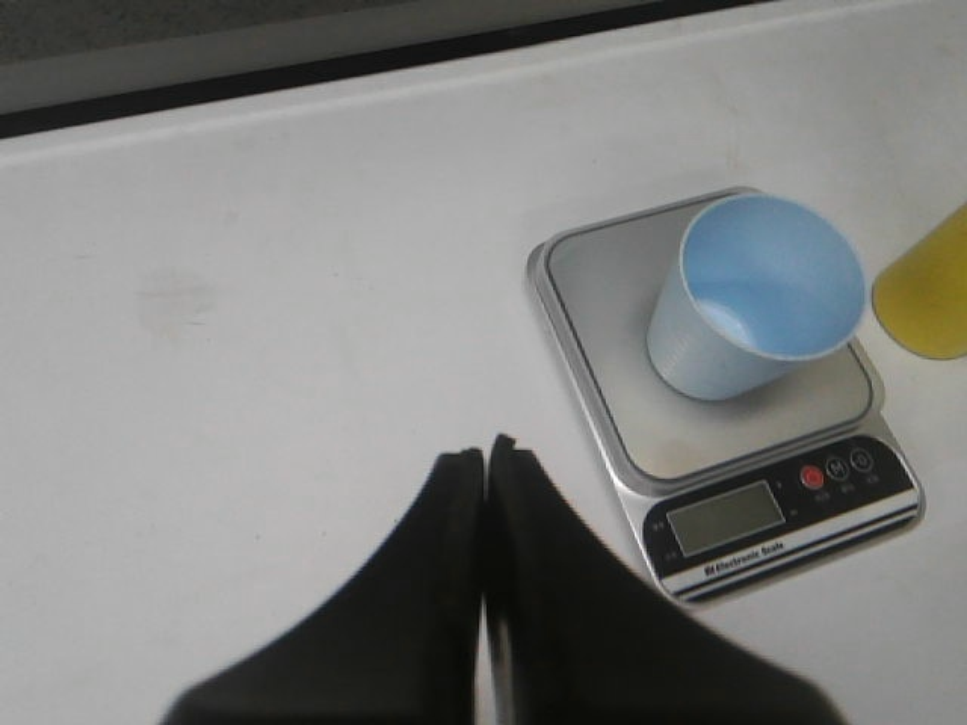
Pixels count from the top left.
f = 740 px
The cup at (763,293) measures 0.093 m across.
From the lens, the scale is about 0.361 m away.
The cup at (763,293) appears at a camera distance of 0.344 m.
